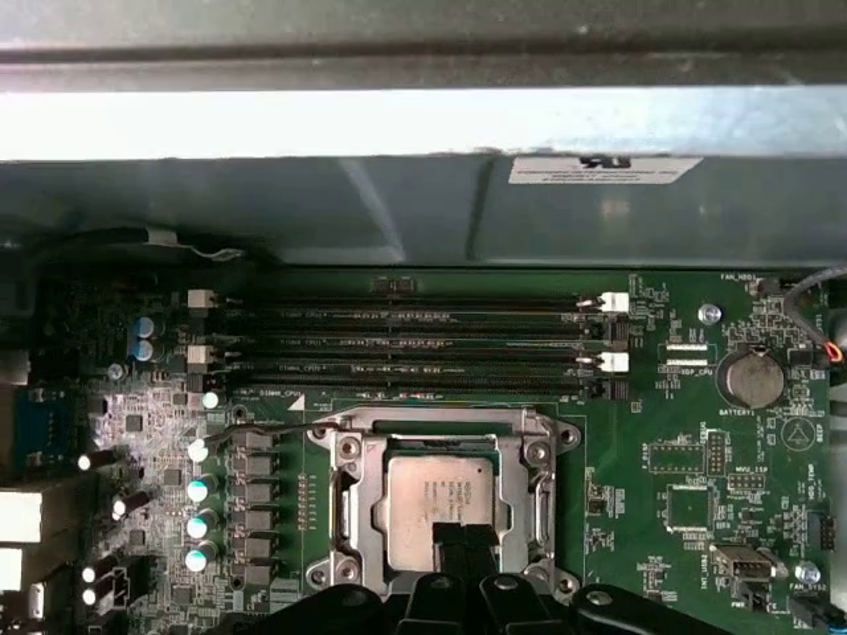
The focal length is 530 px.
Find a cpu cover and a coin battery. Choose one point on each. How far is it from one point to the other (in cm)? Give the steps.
Cpu cover: pixel (347, 492), depth ≈ 19.4 cm
Coin battery: pixel (752, 381), depth ≈ 18.8 cm
Gap in the image plane ≈ 15.3 cm
Depth gap = 19.4 − 18.8 = 0.6 cm
Distance = √(gap in the image plane² + depth gap²) = √(15.3² + 0.6²) = 15.3 cm
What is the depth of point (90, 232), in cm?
14.9
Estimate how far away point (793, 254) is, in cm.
17.0
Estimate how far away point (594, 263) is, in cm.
19.3
